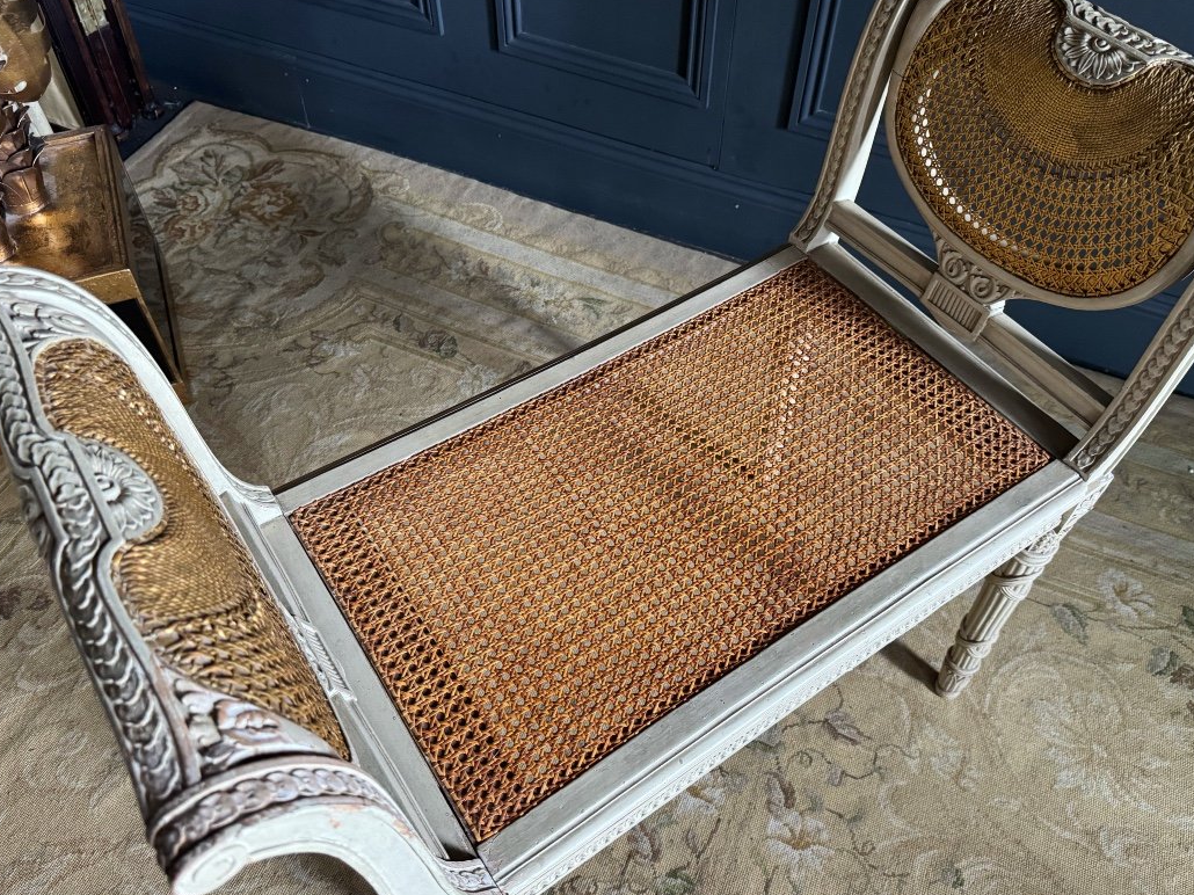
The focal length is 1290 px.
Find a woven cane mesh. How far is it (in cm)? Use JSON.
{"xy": [648, 529], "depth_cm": 121.1}
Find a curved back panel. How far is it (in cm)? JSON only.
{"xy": [1054, 145], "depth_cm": 121.8}
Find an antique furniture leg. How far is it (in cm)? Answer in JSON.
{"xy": [1004, 601], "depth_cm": 139.0}
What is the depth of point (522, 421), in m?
1.285
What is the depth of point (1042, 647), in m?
1.620
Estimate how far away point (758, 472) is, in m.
1.255
